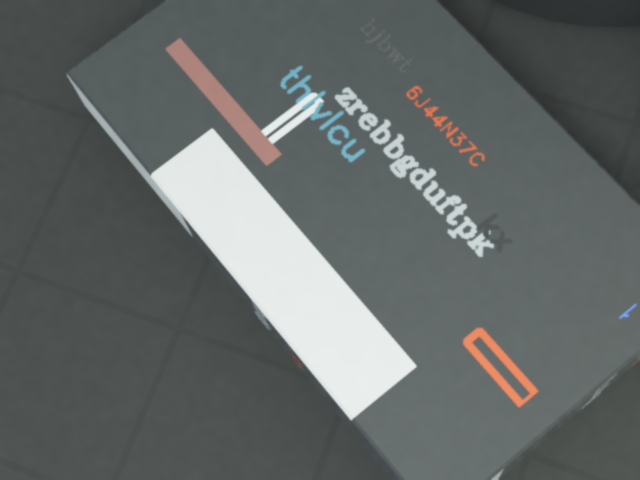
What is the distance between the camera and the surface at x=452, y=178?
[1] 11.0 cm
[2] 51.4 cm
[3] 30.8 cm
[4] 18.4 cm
[3]

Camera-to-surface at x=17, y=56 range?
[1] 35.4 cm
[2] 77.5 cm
[1]

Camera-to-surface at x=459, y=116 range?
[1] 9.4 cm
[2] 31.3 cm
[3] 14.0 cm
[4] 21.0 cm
[2]

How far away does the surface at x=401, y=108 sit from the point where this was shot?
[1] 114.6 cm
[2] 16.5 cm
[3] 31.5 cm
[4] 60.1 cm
[3]

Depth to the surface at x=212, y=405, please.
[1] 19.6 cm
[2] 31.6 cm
[2]

